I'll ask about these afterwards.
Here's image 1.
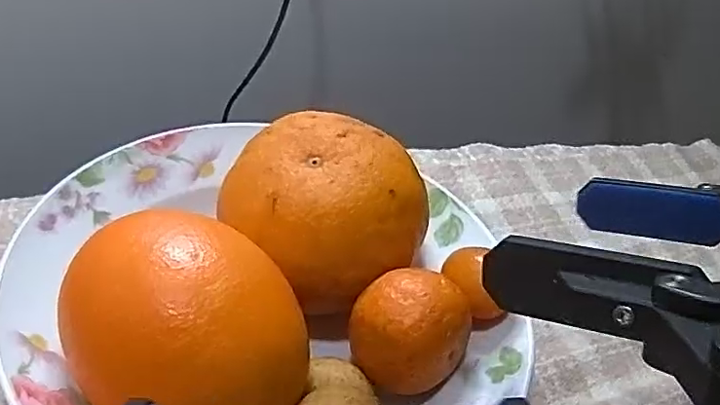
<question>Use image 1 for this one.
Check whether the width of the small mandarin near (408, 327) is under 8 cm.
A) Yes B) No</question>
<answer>A</answer>
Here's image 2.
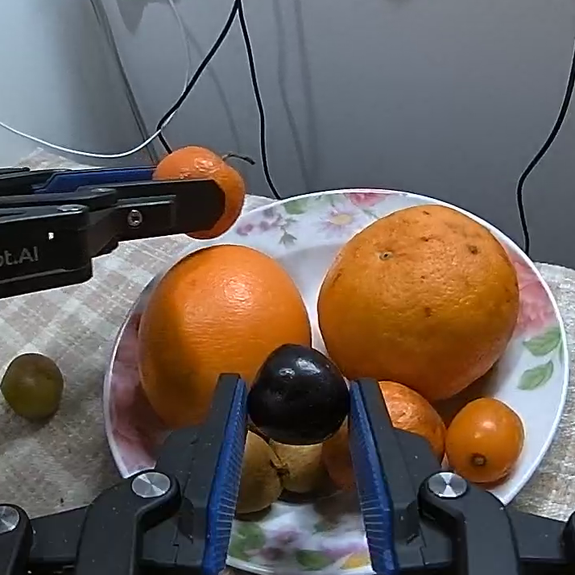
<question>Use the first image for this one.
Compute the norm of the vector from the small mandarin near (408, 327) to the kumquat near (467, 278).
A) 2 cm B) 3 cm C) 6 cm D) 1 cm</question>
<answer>B</answer>
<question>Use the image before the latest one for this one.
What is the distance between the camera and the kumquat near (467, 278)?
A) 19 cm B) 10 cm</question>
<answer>A</answer>
